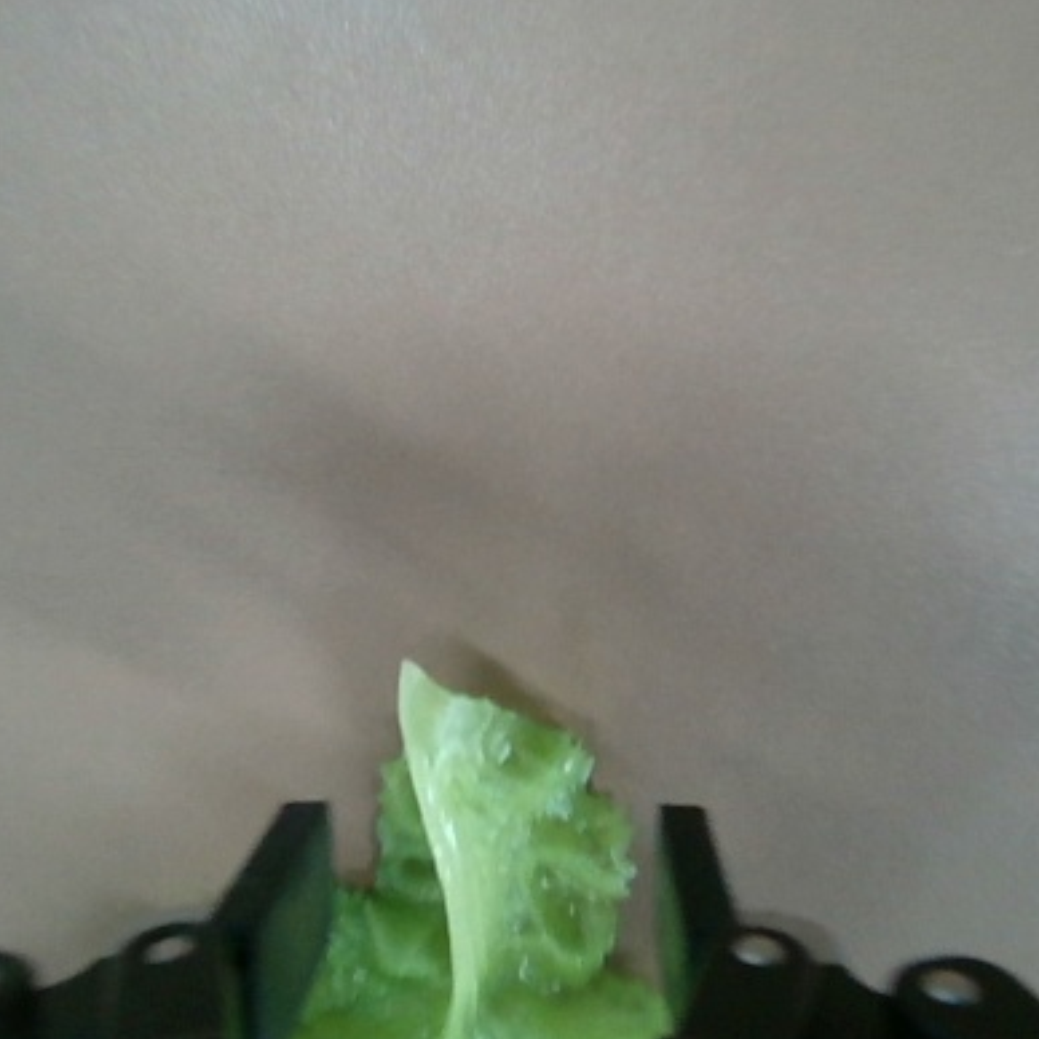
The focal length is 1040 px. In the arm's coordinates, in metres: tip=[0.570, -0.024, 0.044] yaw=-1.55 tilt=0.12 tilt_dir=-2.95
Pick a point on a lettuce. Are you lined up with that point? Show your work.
Lettuce: at (494, 925)
Spot straight below the gripper: (495, 813)
Offset right in the picture: about -0.002 m
Offset up in the picture: about -0.027 m
Picture right, in the arm's axes = (cos(yaw), sin(yaw)) = (cos(-1.55), sin(-1.55)) = (0.021, -1.000)
Picture up, in the arm's axes = (-sin(yaw), cos(yaw)) = (1.000, 0.021)
Move = offset right * picture right + offset up * picture up = -0.002 * (0.021, -1.000) + (-0.027) * (1.000, 0.021) = (-0.027, 0.001) m
Goal = tip + move = (0.570, -0.024) + (-0.027, 0.001) = (0.543, -0.023) m
Length of the move = sqrt((-0.027)^2 + 0.001^2) = 0.027 m
Lined up (within 0.02 m)? 0.027 >= 0.02, so no
